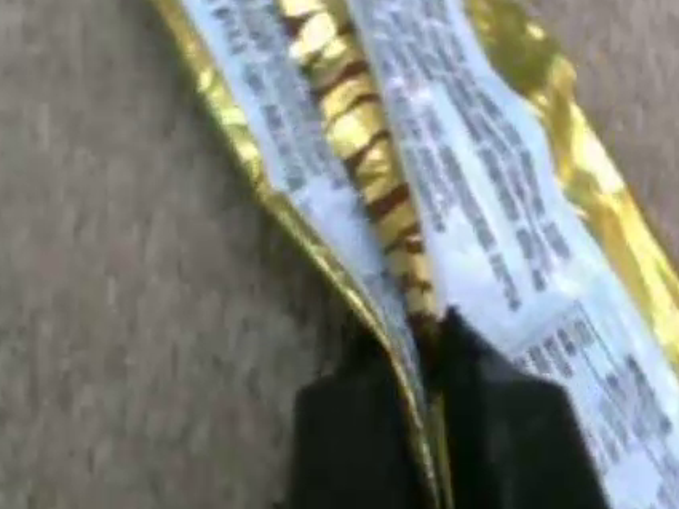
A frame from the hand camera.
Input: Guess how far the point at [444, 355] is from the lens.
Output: Approx. 11.7 centimeters.
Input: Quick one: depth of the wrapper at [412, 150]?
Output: Approx. 12.9 centimeters.
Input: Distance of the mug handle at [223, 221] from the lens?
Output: I can't spot any mug handle.
